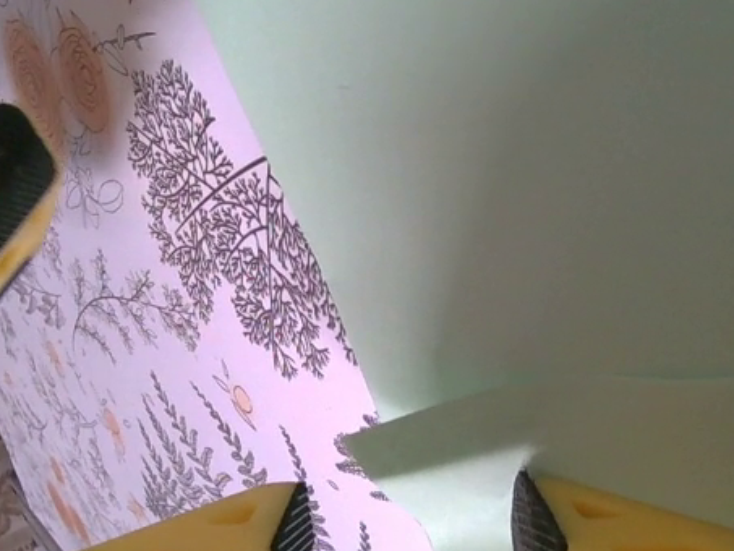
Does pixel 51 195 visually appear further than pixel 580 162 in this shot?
Yes

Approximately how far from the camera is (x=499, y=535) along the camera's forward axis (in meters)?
0.099

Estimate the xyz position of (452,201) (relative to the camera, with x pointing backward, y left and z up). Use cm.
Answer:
(-8.5, -1.2, 1.0)

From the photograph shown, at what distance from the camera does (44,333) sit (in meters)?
0.291

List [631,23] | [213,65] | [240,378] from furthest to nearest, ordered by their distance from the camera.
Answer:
[240,378], [213,65], [631,23]

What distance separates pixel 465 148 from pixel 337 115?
25 mm

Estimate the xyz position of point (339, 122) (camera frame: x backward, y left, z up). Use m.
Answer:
(-0.096, 0.004, 0.023)

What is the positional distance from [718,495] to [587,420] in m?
0.017

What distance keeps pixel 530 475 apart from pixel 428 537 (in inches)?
1.34

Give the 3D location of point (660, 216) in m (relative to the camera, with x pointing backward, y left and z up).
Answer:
(-0.064, -0.031, 0.006)

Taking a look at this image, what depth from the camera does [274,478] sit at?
0.520ft

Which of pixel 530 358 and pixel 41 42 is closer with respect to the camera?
pixel 530 358

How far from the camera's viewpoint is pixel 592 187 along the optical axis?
2.69 inches

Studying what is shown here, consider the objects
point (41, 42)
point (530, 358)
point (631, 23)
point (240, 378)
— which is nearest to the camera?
point (631, 23)

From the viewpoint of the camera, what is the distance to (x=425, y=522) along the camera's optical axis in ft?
0.363

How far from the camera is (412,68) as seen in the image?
82mm

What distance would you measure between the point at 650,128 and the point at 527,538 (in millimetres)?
60

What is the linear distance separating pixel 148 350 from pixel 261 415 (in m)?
0.061

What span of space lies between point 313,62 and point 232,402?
0.096 m

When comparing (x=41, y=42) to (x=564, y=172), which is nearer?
(x=564, y=172)

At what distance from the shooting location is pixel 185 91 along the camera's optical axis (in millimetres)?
128

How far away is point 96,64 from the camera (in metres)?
0.155

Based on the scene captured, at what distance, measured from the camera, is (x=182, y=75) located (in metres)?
0.127
